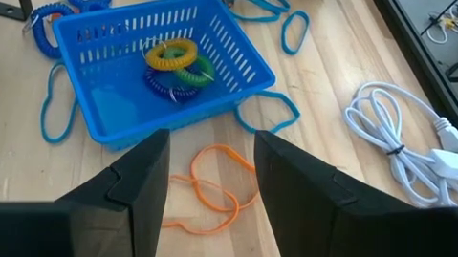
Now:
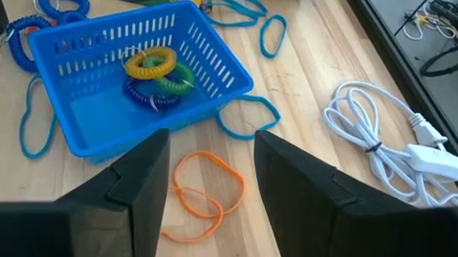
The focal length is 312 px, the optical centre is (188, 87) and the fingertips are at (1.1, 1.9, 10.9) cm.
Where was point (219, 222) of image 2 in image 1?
[235, 216]
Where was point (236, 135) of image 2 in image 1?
[254, 130]
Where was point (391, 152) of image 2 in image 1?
[414, 156]
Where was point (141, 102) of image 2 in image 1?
[161, 93]
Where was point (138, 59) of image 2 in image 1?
[158, 50]
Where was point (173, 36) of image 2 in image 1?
[194, 29]
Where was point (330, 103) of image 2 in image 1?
[351, 103]
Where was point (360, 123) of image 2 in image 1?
[383, 125]
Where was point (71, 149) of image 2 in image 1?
[91, 135]
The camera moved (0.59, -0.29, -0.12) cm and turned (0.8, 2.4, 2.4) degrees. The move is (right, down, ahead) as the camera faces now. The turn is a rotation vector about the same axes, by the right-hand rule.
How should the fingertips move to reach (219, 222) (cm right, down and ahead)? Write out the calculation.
Same point in image 1: (235, 216)
Lens distortion: small
With the camera's turn undone = (235, 216) rotated by (-0.8, -2.4, -2.4) degrees = (227, 219)
Disparity in x = 227 − 219 = 8 px, too small to triangulate
Depth by eye ≈ 24.1 cm
Right of the camera = (x − centre x) × depth ÷ focal length = (219 − 188) × 24.1 ÷ 312 = 2.4 cm
Down from the camera = (y − centre y) × depth ÷ focal length = (222 − 87) × 24.1 ÷ 312 = 10.4 cm
From the fingertips = (right, down, depth) − fingertips = (2.4, 10.4, 24.1) − (1.1, 1.9, 10.9) = (1.3, 8.5, 13.2) cm
Is that point where the fingertips would close? no
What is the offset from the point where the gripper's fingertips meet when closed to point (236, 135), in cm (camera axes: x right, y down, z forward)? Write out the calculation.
Same point in image 1: (254, 130)
Lens distortion: small
With the camera's turn undone = (254, 130) rotated by (-0.8, -2.4, -2.4) degrees = (242, 132)
Disparity in x = 242 − 236 = 6 px, too small to triangulate
Depth by eye ≈ 29.2 cm
Right of the camera = (x − centre x) × depth ÷ focal length = (236 − 188) × 29.2 ÷ 312 = 4.5 cm
Down from the camera = (y − centre y) × depth ÷ focal length = (135 − 87) × 29.2 ÷ 312 = 4.5 cm
From the fingertips = (right, down, depth) − fingertips = (4.5, 4.5, 29.2) − (1.1, 1.9, 10.9) = (3.4, 2.6, 18.3) cm
Is that point where the fingertips would close? no
